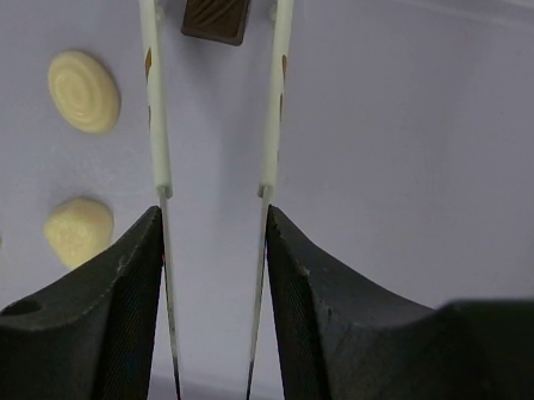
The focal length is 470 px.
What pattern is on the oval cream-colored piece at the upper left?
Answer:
It has a pattern of concentric oval rings.
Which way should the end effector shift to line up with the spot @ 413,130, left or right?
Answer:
Right
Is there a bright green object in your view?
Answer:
No, nothing bright green is in view.
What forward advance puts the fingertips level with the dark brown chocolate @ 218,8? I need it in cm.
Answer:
8.9 cm
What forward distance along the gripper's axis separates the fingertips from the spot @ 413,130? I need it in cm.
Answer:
6.4 cm
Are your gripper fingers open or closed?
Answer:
Open, with a gap between them
